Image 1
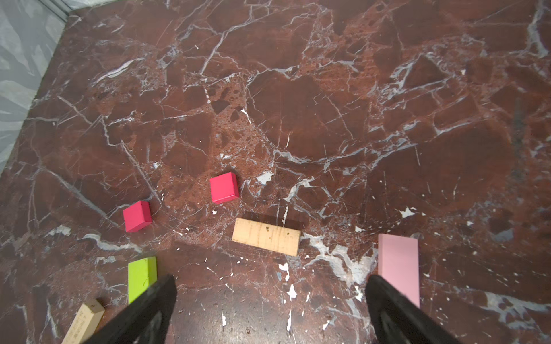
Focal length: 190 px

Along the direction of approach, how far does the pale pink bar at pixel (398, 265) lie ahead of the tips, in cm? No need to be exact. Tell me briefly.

Around 6 centimetres to go.

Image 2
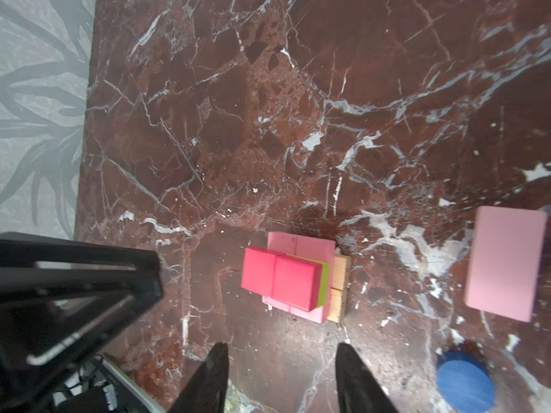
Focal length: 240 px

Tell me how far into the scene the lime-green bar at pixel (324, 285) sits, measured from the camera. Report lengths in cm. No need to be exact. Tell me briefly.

It's 18 centimetres away.

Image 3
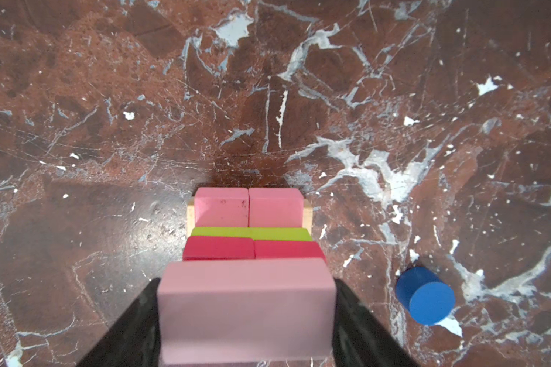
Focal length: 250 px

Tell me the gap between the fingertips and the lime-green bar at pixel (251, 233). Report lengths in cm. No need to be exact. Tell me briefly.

That's about 3 centimetres.

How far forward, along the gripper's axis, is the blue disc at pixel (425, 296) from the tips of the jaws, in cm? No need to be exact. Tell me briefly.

Approximately 4 centimetres.

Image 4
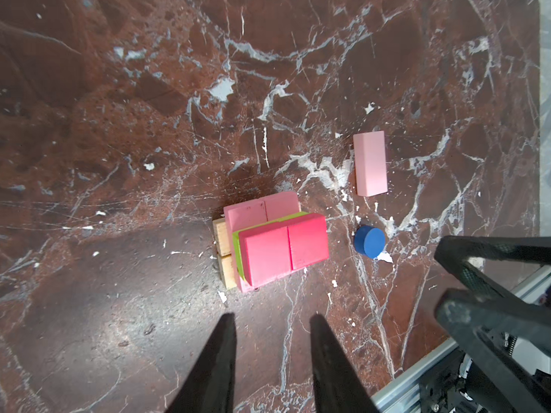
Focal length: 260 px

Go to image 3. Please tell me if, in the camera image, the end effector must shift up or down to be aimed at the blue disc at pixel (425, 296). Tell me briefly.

Head down to aim at the blue disc at pixel (425, 296).

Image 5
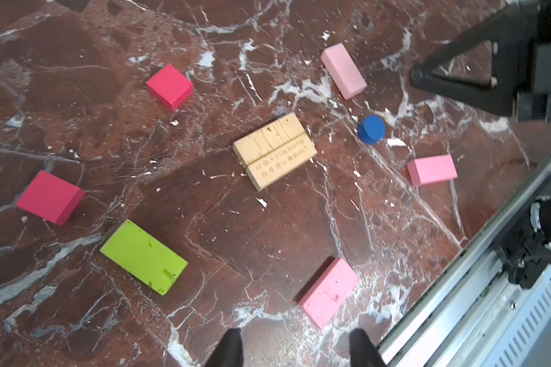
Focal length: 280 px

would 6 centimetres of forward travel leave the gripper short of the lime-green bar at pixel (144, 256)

yes

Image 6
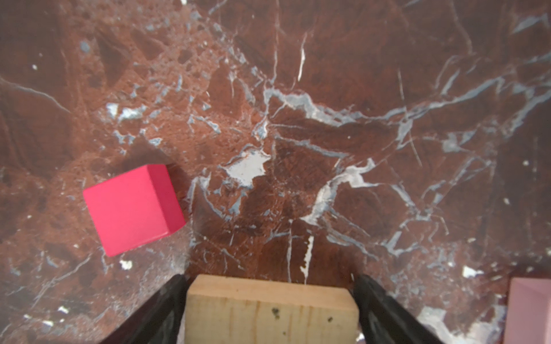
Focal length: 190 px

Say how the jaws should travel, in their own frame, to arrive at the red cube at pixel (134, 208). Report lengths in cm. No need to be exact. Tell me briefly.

6 centimetres left, 4 centimetres up and 1 centimetre forward, gripper frame.

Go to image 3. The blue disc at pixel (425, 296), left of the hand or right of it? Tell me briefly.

right

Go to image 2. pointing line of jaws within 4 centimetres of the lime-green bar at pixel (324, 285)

no

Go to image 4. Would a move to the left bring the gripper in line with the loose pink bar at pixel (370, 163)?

no

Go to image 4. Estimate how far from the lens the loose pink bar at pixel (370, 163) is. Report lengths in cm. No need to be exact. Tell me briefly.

Close to 26 centimetres.

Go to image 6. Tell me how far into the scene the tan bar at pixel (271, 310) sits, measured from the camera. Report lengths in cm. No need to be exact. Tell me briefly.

It's 8 centimetres away.

